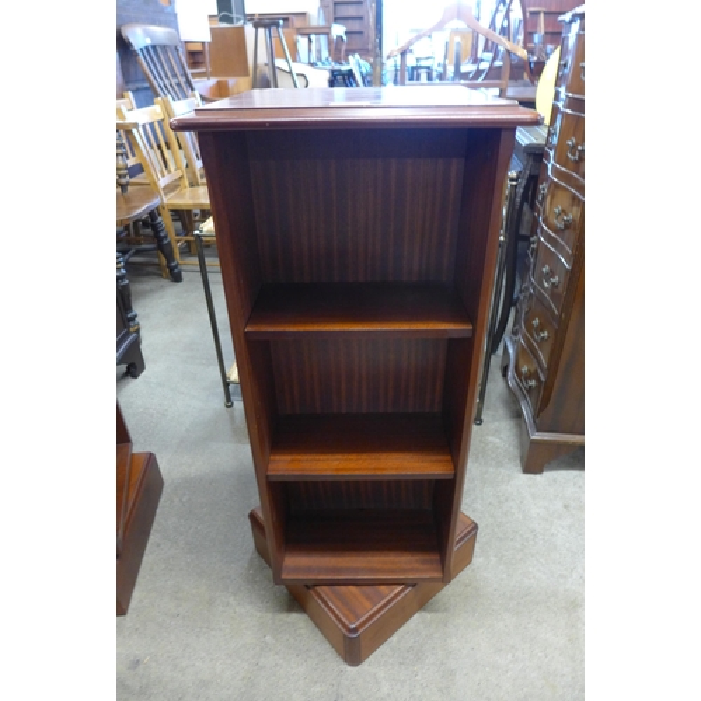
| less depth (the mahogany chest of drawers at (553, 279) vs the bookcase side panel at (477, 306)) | bookcase side panel |
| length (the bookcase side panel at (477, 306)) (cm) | 72 |
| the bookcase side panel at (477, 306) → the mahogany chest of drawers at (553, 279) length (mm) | 606 |
